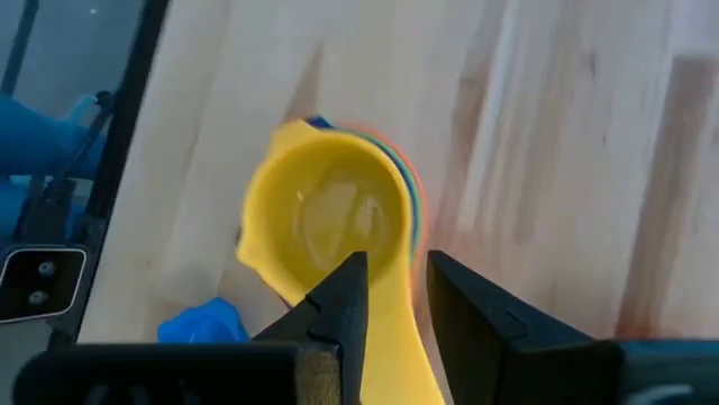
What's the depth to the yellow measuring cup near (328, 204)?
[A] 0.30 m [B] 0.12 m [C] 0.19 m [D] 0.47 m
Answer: [C] 0.19 m
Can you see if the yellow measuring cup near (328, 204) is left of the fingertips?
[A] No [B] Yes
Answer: [B] Yes
